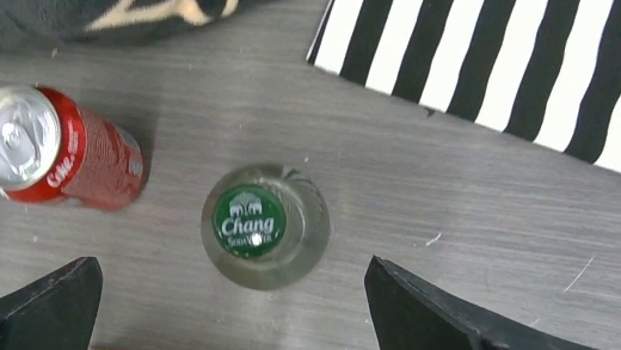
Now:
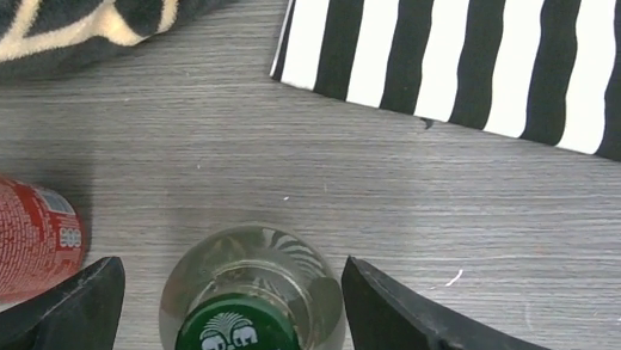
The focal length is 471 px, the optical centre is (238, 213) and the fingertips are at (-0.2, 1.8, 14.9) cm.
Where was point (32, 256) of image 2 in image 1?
[110, 173]
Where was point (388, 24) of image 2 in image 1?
[408, 27]
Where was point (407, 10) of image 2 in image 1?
[425, 17]
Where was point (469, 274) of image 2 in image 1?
[446, 237]
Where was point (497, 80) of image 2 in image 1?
[491, 82]
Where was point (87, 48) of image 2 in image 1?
[167, 23]
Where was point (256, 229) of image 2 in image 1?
[278, 165]
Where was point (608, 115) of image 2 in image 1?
[580, 121]
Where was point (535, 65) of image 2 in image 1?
[525, 72]
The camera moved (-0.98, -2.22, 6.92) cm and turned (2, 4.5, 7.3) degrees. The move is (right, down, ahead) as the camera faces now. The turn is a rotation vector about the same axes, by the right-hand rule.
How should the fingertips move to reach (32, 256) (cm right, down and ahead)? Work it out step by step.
In image 1: (110, 173)
Lens distortion: small
Corrected for the turn = (110, 173) rotated by (-2, -4.5, -7.3) degrees = (67, 208)
Shift in y = 208 - 256 = -48 px
Pixels from centre = 208 - 213 = -5 px
Depth = (focal length · move down - pixels from centre · move ahead) / shift = (471 · (-2.22) - (-5) · 6.92) / (-48) = (-1045.62 - (-34.6)) / (-48) = -1011.02 / (-48) = 21.1 cm
Right of the camera = (x - centre x) · depth / focal length = (32 - 238) · 21.1 / 471 = -9.2 cm
Down from the camera = (y - centre y) · depth / focal length = (256 - 213) · 21.1 / 471 = 1.9 cm
From the fingertips = (right, down, depth) - fingertips = (-9.2, 1.9, 21.1) - (-0.2, 1.8, 14.9) = (-9.0, 0.1, 6.2) cm
Between the fingers? no
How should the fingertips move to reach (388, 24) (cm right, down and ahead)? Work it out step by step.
In image 1: (408, 27)
Lens distortion: small
Corrected for the turn = (408, 27) rotated by (-2, -4.5, -7.3) degrees = (343, 33)
Shift in x = 343 - 388 = -45 px
Pixels from centre = 343 - 238 = 105 px
Depth = (focal length · move right - pixels from centre · move ahead) / shift = (471 · (-0.98) - 105 · 6.92) / (-45) = (-461.58 - 726.6) / (-45) = -1188.18 / (-45) = 26.4 cm
Right of the camera = (x - centre x) · depth / focal length = (388 - 238) · 26.4 / 471 = 8.4 cm
Down from the camera = (y - centre y) · depth / focal length = (24 - 213) · 26.4 / 471 = -10.6 cm
From the fingertips = (right, down, depth) - fingertips = (8.4, -10.6, 26.4) - (-0.2, 1.8, 14.9) = (8.6, -12.4, 11.5) cm
Between the fingers? no
